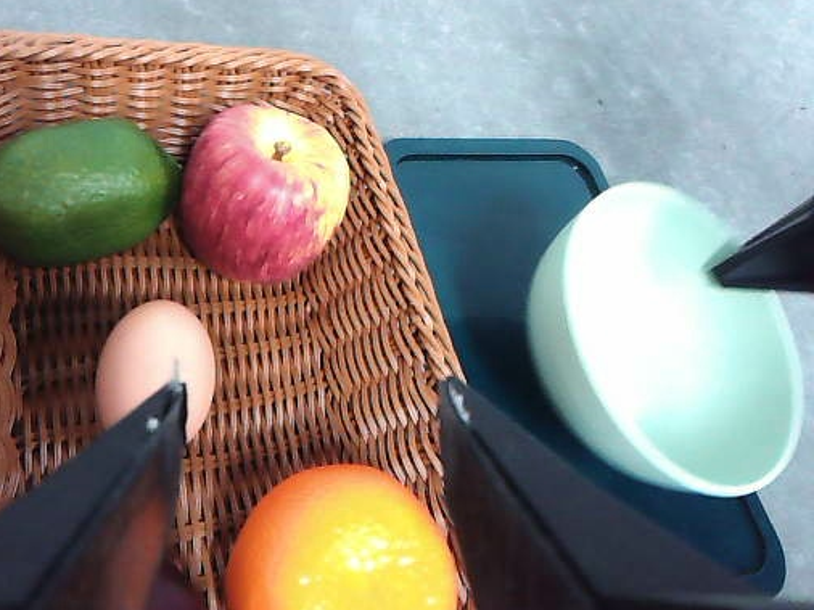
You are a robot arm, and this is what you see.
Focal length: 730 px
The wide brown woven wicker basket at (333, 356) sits 13 inches from the camera.
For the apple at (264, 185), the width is 3 inches.
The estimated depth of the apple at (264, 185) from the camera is 11 inches.
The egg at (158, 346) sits 11 inches from the camera.
